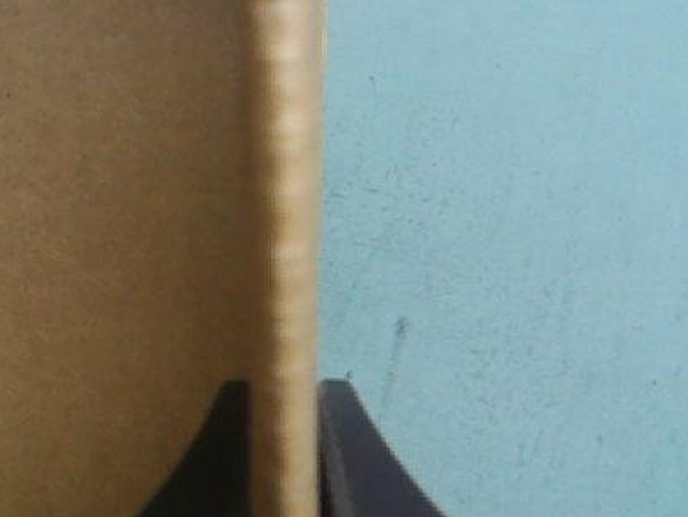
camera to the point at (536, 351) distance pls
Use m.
Somewhere near 0.448 metres.

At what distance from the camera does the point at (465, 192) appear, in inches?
Around 18.4 inches.

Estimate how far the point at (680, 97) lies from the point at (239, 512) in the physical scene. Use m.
About 0.483 metres apart.

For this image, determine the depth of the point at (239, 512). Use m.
I'd estimate 0.085 metres.

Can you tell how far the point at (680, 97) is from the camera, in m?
Maybe 0.505 metres.

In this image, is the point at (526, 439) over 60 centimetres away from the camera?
Nope.

